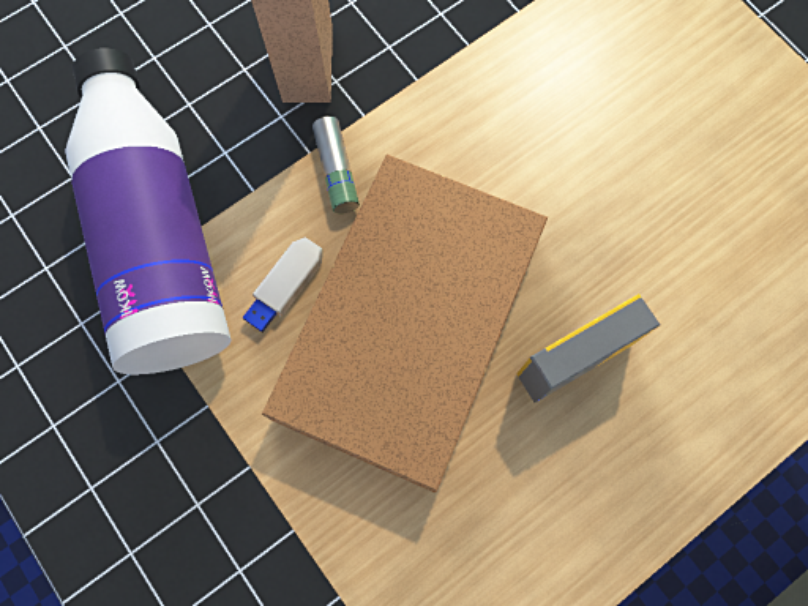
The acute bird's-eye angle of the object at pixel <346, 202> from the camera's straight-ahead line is 13°.
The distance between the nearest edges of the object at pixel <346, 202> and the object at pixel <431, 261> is 0.6 cm.
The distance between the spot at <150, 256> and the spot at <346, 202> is 10.0 cm.
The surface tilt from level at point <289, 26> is 90°.
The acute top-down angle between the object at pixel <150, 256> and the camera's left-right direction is 72°.
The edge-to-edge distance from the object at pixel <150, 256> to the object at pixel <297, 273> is 1.1 cm.
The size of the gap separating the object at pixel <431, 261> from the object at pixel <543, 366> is 1.5 cm.
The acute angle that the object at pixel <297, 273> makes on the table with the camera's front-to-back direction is 35°.
